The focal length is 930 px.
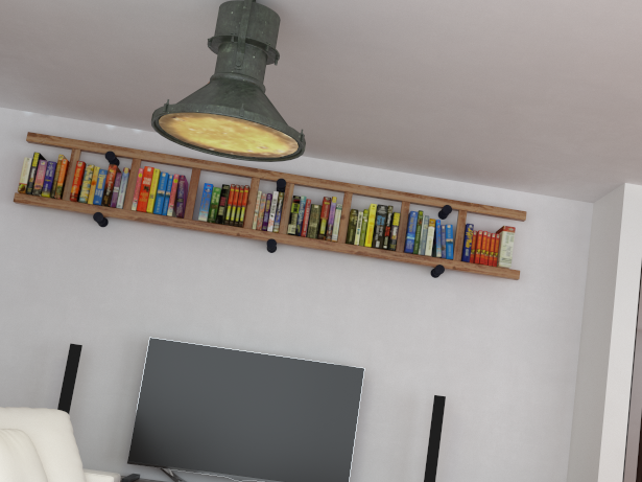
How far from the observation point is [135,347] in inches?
215

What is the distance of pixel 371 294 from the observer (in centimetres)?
558

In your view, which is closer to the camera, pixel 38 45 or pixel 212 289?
pixel 38 45

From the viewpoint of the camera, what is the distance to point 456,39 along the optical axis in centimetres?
366

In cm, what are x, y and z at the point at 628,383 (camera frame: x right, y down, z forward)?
(170, 78, 501)

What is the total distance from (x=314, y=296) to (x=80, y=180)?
151 cm

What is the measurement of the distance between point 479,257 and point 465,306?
0.33 meters

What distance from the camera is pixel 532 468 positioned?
5438 mm

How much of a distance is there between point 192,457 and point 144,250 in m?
1.25

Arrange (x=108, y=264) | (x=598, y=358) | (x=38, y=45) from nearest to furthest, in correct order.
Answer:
1. (x=38, y=45)
2. (x=598, y=358)
3. (x=108, y=264)

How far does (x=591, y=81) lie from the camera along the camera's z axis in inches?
152

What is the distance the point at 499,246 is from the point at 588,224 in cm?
66

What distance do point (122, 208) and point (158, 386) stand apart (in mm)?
1050

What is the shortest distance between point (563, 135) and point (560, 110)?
14.2 inches

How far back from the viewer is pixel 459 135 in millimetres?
4840

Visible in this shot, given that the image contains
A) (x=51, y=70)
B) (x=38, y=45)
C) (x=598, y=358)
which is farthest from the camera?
(x=598, y=358)

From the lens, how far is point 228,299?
5.53m

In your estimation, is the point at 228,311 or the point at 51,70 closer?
the point at 51,70

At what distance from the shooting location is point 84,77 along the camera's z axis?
4.88 metres

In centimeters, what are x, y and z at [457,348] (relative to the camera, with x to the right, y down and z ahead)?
(83, 65, 555)

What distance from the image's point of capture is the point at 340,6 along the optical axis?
3.55m

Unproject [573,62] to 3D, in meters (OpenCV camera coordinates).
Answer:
(1.02, -0.72, 3.70)

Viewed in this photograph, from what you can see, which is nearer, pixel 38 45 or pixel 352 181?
pixel 38 45
